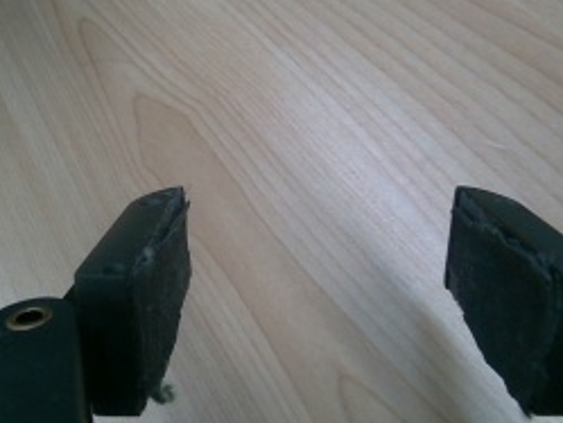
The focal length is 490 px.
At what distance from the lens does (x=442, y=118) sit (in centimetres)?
16.0

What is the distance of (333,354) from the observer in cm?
13.7

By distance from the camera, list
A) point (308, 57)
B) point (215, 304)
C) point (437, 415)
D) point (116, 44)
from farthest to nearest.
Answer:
point (116, 44)
point (308, 57)
point (215, 304)
point (437, 415)

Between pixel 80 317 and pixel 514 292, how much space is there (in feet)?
0.211

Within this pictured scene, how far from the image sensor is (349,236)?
0.150 meters

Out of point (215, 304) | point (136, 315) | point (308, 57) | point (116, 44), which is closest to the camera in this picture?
point (136, 315)

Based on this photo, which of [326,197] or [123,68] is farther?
[123,68]

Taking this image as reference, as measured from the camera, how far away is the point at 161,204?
90 millimetres

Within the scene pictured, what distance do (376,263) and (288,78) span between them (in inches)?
3.05

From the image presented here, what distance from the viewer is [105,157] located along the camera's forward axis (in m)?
0.182

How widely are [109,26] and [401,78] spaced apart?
129mm

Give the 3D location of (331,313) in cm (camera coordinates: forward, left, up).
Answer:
(14.2, -1.4, -2.9)

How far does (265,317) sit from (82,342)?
0.261 feet

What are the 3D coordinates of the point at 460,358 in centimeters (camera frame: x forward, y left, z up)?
(13.0, -4.7, -3.9)

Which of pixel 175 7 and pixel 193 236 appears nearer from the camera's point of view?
pixel 193 236

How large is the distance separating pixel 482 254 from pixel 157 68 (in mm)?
153

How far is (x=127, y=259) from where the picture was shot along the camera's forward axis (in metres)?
0.071

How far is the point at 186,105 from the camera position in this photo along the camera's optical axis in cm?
18.4

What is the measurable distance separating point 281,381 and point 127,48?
0.148m

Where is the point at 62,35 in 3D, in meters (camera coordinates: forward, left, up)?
(0.215, 0.098, 0.079)

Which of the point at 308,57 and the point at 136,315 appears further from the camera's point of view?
the point at 308,57

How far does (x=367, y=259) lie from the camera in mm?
146

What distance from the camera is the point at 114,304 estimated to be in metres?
0.068
